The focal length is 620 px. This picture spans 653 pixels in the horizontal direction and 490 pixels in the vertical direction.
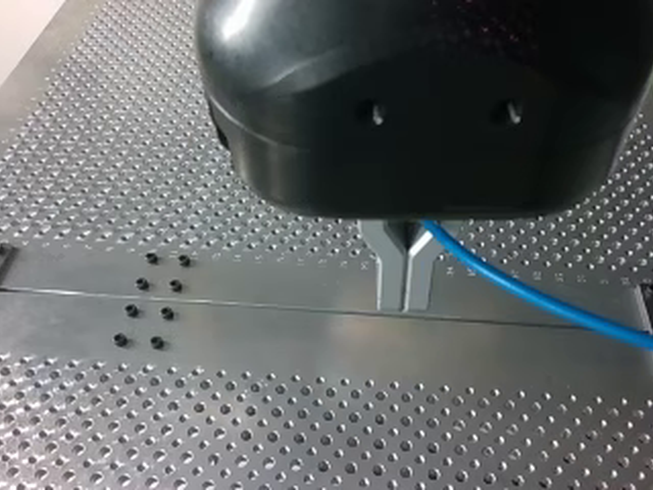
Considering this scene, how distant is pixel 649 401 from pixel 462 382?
147mm

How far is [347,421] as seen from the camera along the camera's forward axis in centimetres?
47.0

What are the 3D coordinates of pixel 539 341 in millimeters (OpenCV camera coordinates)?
(180, 82, 515)

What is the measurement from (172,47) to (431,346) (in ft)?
1.791

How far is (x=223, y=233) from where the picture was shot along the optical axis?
0.606 metres

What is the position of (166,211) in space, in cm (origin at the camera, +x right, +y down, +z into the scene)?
(-15.9, -3.3, 62.7)

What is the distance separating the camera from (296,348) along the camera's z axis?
516 mm

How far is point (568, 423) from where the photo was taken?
1.522 ft

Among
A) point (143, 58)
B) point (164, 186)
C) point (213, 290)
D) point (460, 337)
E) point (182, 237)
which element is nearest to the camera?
point (460, 337)

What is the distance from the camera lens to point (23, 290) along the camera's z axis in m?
0.563

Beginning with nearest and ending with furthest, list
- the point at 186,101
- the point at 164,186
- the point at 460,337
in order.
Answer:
the point at 460,337, the point at 164,186, the point at 186,101

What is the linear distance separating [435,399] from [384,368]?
0.048 meters

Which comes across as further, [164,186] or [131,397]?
[164,186]

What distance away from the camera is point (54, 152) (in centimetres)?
69.1

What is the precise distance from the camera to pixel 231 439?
0.462m

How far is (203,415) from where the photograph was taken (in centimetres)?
47.6

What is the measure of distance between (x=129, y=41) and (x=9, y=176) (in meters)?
0.272

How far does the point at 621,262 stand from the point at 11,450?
53.6 centimetres

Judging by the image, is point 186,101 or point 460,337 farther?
point 186,101

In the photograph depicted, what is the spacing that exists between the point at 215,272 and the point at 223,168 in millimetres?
145

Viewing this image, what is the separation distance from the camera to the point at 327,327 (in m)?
0.529

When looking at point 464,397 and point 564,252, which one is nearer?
point 464,397

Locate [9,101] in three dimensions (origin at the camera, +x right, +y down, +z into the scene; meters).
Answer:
(-0.370, -0.168, 0.752)
